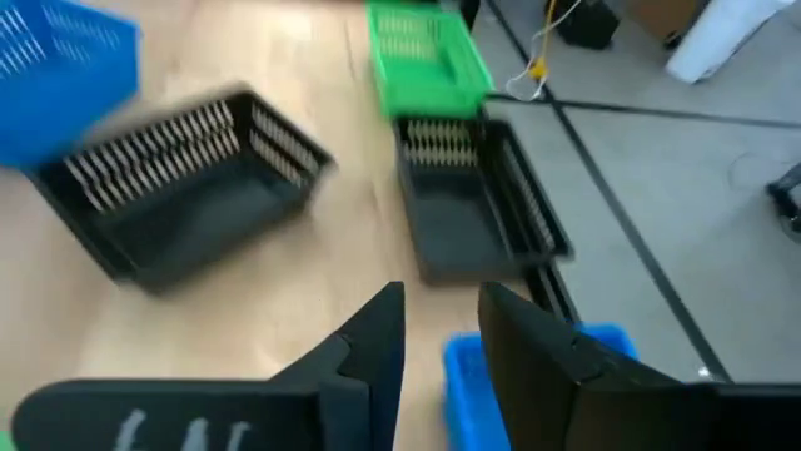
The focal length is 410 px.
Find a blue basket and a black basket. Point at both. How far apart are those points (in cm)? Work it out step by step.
Blue basket: pixel (68, 45), depth ≈ 36.1 cm
Black basket: pixel (179, 187), depth ≈ 31.4 cm
Difference in the image plane ≈ 18.3 cm
Depth difference = 36.1 − 31.4 = 4.7 cm
Straight-line distance = √(difference in the image plane² + depth difference²) = √(18.3² + 4.7²) = 18.9 cm
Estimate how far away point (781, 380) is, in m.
1.303
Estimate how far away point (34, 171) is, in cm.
23.7
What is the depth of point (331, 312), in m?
0.277
